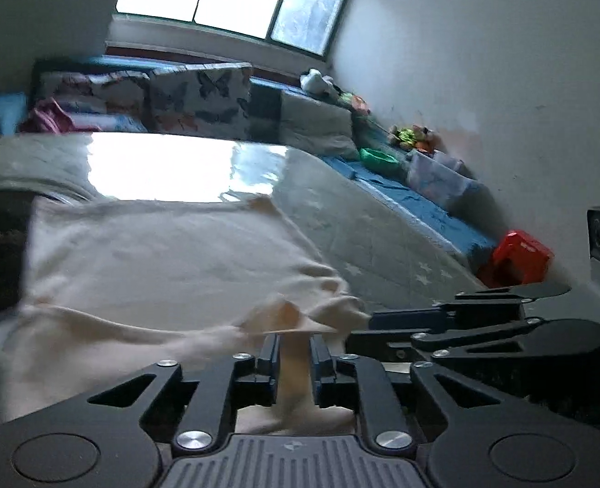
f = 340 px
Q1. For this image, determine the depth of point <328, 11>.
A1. Around 270.4 centimetres

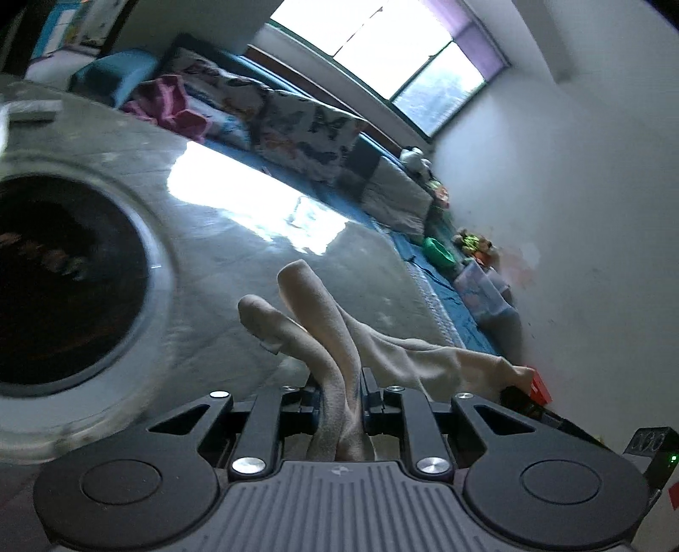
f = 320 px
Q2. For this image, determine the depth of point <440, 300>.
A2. Around 171.4 centimetres

